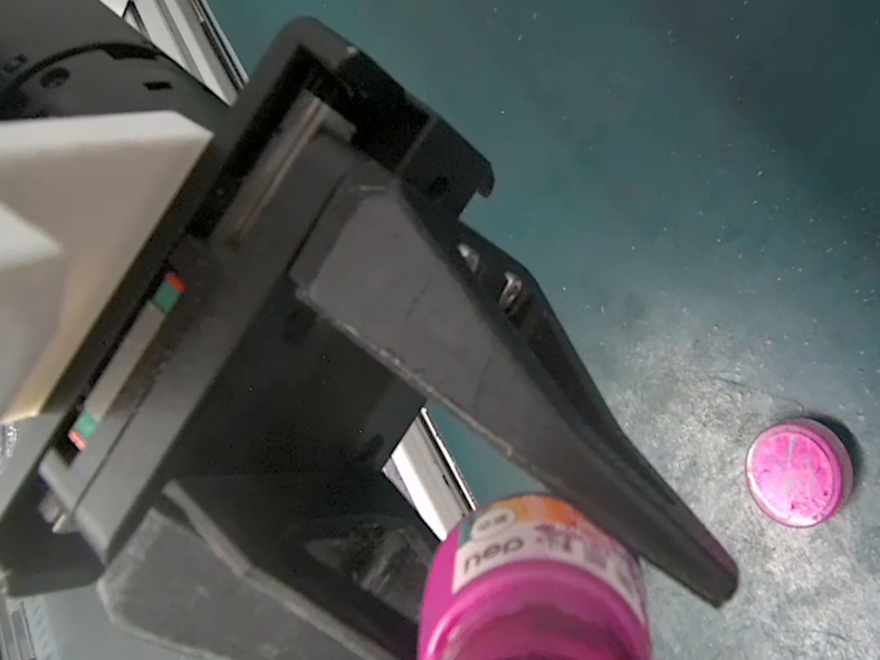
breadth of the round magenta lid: 3.8 centimetres.
